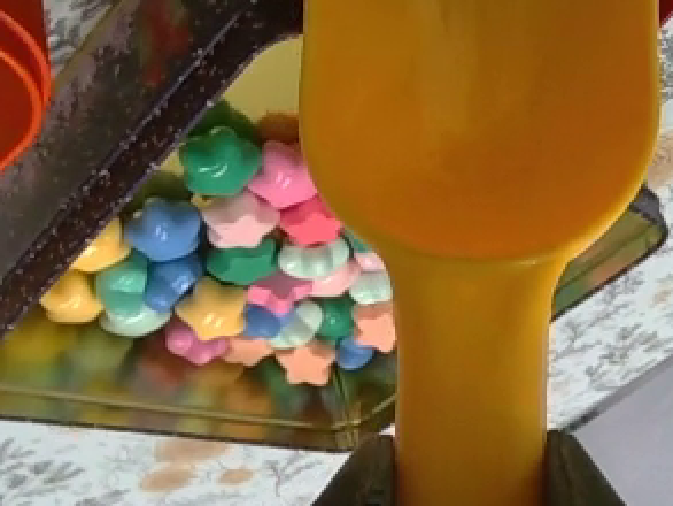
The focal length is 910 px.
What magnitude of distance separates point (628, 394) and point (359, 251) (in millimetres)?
335

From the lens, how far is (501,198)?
0.134 meters

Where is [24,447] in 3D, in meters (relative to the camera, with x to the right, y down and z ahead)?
(-0.140, 0.088, 0.428)

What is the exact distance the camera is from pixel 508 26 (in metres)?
0.141

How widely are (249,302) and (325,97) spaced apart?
0.637ft

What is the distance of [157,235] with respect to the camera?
29.4cm

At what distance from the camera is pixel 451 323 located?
0.426 ft

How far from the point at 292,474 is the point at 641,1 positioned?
1.423ft

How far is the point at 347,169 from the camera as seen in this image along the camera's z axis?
0.142 m

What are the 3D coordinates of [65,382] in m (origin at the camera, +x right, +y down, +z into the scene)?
(-0.088, 0.043, 0.312)

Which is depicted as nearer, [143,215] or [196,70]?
[196,70]

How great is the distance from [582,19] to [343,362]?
0.835 feet

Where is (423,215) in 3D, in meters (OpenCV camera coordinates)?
(0.013, -0.006, 0.135)

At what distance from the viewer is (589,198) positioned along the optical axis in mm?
135

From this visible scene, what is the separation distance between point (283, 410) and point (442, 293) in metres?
0.247

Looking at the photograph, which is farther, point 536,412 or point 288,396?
point 288,396

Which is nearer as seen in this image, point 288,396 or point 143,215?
point 143,215

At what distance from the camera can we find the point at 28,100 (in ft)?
0.641

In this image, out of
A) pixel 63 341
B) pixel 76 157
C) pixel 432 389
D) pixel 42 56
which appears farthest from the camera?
pixel 63 341

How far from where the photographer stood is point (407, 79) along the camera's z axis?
14.2cm

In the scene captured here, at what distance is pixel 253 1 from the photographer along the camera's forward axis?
0.641 feet

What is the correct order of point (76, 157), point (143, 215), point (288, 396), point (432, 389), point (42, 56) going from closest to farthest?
point (432, 389) → point (42, 56) → point (76, 157) → point (143, 215) → point (288, 396)

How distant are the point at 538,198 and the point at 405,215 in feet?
0.066
